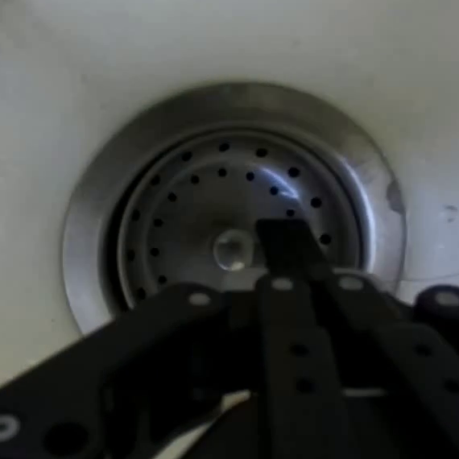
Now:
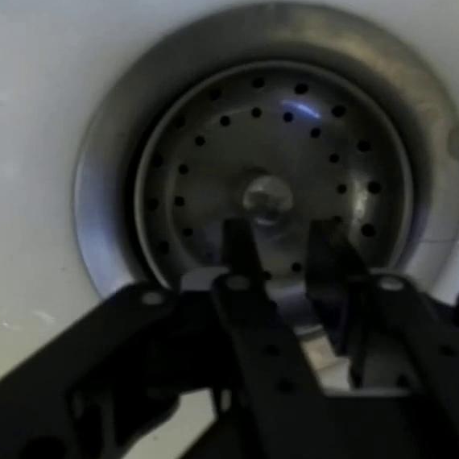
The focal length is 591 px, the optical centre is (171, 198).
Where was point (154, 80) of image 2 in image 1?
[132, 148]
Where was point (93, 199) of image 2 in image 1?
[79, 254]
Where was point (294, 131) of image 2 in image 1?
[256, 189]
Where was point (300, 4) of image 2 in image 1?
[257, 83]
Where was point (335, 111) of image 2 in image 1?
[290, 172]
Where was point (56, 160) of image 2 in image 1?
[46, 221]
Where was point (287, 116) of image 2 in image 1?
[249, 175]
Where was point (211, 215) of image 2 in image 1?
[183, 264]
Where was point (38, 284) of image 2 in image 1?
[28, 334]
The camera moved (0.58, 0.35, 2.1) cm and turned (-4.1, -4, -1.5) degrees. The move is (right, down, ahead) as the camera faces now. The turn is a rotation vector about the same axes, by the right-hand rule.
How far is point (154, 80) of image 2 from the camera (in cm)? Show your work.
Match in image 1: (132, 148)
Lens distortion: small
Corrected for the turn = (132, 148) rotated by (4.1, 4, 1.5) degrees = (175, 105)
Disparity in y = 105 - 80 = 25 px
Pixels from centre = 105 - 198 = -93 px
Depth = (focal length × move down - pixels from centre × move ahead) / disparity = (591 × 0.35 - (-93) × 2.1) / 25 = (206.85 - (-195.3)) / 25 = 402.15 / 25 = 16.1 cm
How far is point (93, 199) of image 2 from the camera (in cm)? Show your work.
Match in image 1: (79, 254)
Lens distortion: small
Corrected for the turn = (79, 254) rotated by (4.1, 4, 1.5) degrees = (120, 209)
Disparity in x = 120 - 93 = 27 px
Pixels from centre = 120 - 171 = -51 px
Depth = (focal length × move right - pixels from centre × move ahead) / disparity = (591 × 0.58 - (-51) × 2.1) / 27 = (342.78 - (-107.1)) / 27 = 449.88 / 27 = 16.7 cm
